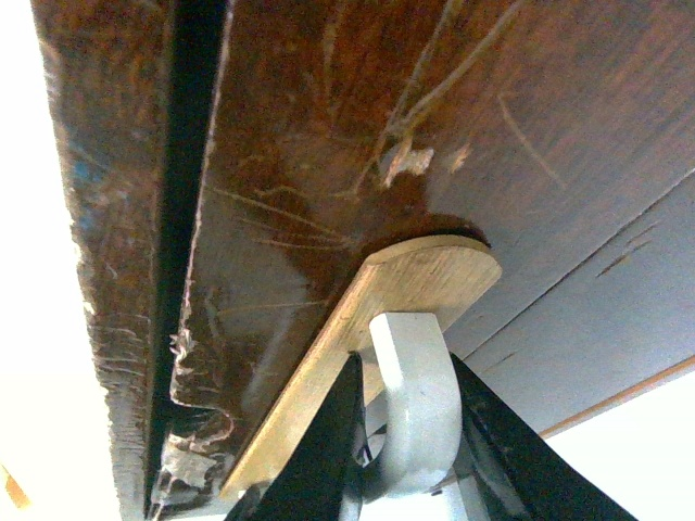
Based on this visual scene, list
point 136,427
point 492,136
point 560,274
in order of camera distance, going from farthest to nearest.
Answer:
1. point 136,427
2. point 560,274
3. point 492,136

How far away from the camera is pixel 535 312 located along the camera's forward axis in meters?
0.106

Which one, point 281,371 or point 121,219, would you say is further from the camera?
point 281,371

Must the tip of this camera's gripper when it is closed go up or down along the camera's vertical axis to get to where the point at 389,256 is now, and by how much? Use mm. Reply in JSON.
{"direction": "up", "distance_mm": 24}

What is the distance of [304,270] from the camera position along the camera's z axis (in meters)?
0.074

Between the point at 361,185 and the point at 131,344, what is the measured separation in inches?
2.33

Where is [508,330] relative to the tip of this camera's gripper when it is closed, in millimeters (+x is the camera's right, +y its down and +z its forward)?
(34, -6, 11)

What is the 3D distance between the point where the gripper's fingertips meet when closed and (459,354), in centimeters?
3.0

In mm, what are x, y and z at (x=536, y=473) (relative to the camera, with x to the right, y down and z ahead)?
(28, 31, 64)

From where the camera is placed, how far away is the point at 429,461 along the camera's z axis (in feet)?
0.244

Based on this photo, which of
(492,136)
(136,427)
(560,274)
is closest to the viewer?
(492,136)

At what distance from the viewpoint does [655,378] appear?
18.5 cm

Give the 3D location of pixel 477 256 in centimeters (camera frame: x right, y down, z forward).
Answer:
(2.2, -0.2, 7.4)

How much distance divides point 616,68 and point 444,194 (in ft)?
0.088

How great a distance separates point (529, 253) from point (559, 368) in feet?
0.285

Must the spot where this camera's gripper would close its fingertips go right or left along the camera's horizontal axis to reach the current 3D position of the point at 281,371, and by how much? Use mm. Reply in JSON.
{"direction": "left", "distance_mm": 24}

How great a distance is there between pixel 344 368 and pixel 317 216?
0.124ft

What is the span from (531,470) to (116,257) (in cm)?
7.1

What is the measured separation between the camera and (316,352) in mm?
94

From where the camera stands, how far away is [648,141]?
2.54 inches

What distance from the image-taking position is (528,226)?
7.5cm

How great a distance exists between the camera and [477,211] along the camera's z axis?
0.229 feet

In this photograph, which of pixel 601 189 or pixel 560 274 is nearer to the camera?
pixel 601 189

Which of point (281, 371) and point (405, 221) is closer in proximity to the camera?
point (405, 221)

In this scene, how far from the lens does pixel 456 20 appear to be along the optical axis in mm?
47

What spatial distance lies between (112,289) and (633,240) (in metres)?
0.098

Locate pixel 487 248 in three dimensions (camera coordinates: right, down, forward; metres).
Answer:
(0.025, -0.003, 0.077)
